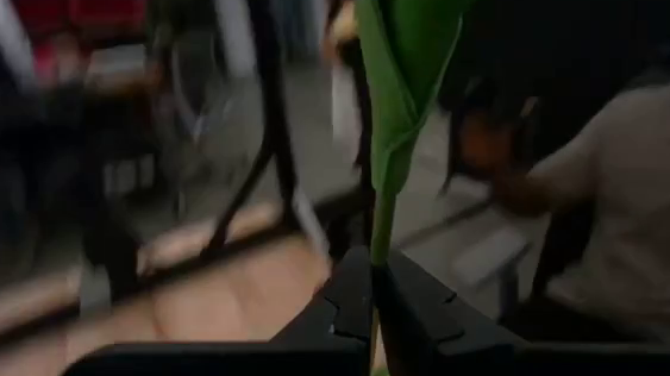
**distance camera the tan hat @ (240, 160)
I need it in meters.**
Not in view.

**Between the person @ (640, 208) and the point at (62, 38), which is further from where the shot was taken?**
The point at (62, 38).

